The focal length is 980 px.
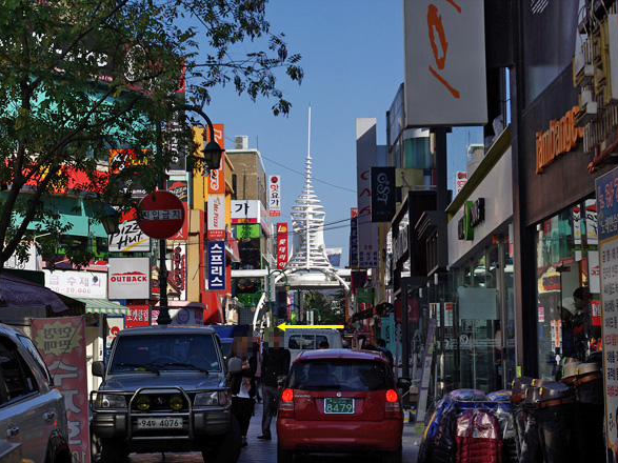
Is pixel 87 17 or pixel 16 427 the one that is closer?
pixel 16 427

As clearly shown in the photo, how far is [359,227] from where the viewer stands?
57.7 meters

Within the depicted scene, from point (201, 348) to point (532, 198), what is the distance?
521cm

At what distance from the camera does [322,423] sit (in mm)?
12590

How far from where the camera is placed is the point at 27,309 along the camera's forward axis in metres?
15.3

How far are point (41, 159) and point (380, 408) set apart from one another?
6.09 meters

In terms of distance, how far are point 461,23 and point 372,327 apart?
57.5 m

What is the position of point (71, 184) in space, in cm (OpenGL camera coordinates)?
(-975, 192, -4021)

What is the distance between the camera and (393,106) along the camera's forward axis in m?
55.8

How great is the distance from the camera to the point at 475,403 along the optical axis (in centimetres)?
1072

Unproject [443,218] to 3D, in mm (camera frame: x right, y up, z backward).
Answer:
(3586, 350, -26242)

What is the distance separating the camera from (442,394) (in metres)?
22.0

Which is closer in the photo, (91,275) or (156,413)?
(156,413)

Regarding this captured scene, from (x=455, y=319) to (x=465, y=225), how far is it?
6.47 ft

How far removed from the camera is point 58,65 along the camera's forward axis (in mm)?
13467

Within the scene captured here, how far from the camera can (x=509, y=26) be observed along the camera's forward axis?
50.4 feet

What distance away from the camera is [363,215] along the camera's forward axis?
183 feet

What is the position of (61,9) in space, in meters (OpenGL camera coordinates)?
(-3.51, 3.14, -13.91)

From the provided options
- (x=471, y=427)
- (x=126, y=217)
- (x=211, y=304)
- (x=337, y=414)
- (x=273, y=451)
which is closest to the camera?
(x=471, y=427)

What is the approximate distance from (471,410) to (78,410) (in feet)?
14.2

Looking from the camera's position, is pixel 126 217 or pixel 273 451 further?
pixel 126 217

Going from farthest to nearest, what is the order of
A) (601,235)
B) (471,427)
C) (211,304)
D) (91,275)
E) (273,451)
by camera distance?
(211,304) → (91,275) → (273,451) → (471,427) → (601,235)

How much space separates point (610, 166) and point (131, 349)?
7.25 metres
